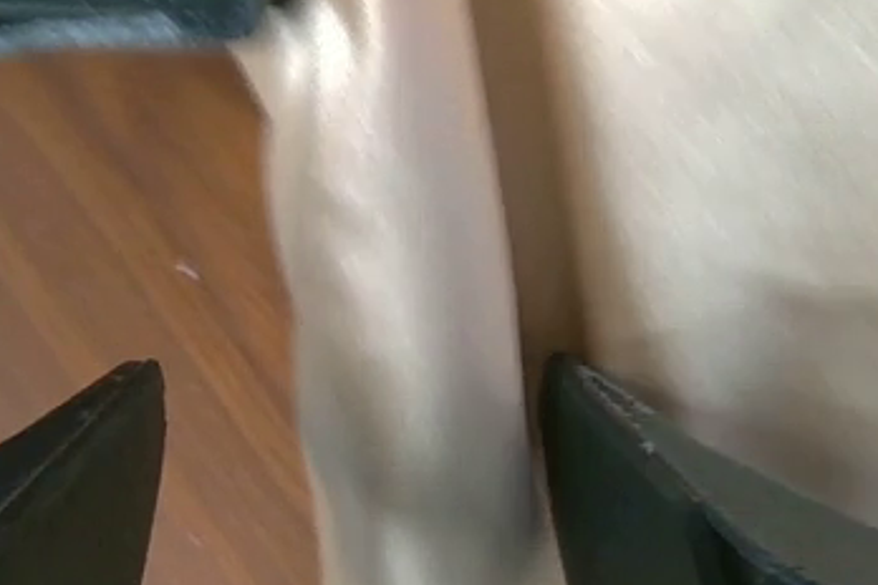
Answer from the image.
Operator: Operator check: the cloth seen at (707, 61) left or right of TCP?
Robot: right
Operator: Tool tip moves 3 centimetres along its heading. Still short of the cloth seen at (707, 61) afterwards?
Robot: No.
